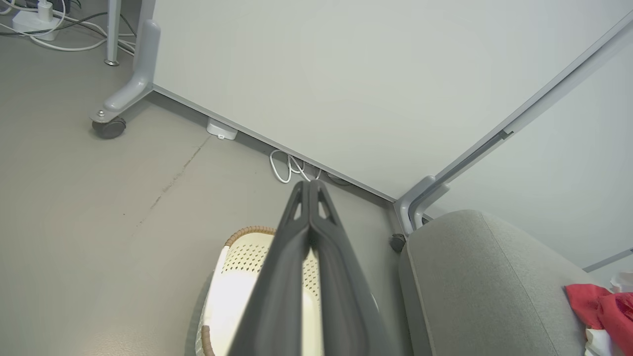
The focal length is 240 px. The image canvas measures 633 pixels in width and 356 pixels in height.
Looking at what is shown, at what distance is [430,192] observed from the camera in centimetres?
90.8

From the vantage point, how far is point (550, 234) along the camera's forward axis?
1.014 metres

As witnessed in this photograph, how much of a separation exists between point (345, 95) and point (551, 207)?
3.111 ft

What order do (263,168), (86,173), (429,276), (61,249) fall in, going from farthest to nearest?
(263,168) > (429,276) > (86,173) > (61,249)

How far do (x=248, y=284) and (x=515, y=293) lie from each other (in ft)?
1.708

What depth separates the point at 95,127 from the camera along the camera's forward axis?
1.809 ft

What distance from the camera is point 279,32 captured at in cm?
58.0

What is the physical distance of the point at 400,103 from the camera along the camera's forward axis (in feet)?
2.255

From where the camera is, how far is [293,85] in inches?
26.10

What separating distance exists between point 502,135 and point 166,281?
3.194ft

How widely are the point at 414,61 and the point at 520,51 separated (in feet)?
0.874

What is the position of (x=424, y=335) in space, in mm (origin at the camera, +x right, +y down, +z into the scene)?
(245, 381, 539)

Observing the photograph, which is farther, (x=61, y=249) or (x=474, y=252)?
(x=474, y=252)

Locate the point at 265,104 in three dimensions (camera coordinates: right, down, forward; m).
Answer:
(-0.149, -0.192, 0.700)

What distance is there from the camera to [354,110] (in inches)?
27.75

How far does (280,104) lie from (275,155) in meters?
0.220

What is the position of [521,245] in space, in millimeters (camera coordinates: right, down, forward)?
(466, 174, 533)

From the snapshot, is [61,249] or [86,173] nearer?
[61,249]

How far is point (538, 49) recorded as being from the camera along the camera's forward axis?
58.5 cm

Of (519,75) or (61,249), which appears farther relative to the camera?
(519,75)

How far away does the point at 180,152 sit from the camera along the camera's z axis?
0.660 meters

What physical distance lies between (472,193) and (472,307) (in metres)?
0.550

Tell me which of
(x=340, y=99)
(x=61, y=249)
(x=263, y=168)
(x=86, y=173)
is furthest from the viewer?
(x=263, y=168)
